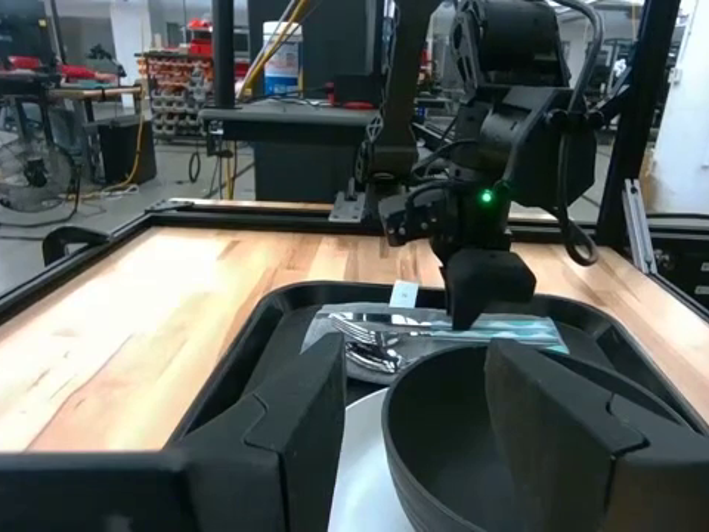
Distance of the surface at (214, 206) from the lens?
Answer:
84.2 cm.
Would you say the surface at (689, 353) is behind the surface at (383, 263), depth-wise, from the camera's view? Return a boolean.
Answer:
False
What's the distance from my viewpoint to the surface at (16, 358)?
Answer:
43.0 cm.
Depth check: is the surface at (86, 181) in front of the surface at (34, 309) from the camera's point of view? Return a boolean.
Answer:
False
